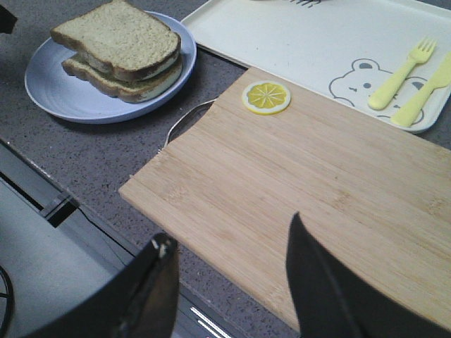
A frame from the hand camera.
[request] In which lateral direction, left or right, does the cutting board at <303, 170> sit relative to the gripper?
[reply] Right
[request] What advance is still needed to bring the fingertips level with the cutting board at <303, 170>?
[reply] 23 cm
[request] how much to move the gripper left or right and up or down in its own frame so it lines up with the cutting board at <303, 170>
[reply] 8 cm to the right, 6 cm down
